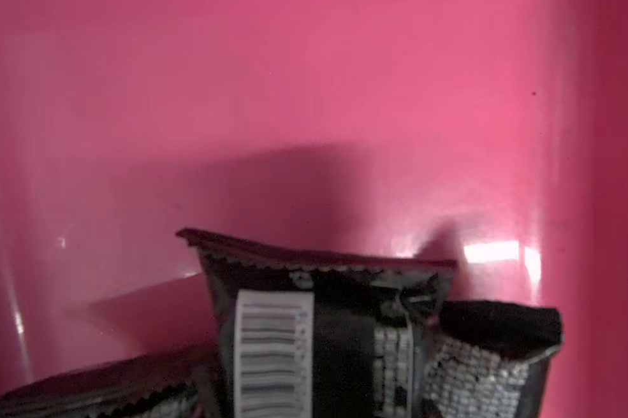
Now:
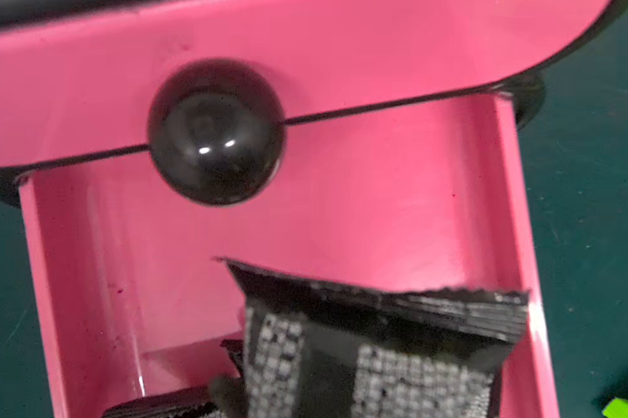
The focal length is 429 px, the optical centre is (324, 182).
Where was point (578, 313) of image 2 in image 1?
hidden
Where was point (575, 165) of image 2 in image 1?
out of view
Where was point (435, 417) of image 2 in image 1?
moved
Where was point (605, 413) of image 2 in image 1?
out of view
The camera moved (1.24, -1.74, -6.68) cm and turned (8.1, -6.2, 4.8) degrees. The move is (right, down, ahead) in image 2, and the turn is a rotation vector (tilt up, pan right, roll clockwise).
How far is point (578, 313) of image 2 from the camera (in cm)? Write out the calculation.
Same point in image 1: hidden, so can't triangulate
Depth ≈ 21.9 cm
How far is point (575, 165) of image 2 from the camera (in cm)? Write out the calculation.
Same point in image 1: out of view, so can't triangulate
Depth ≈ 24.0 cm
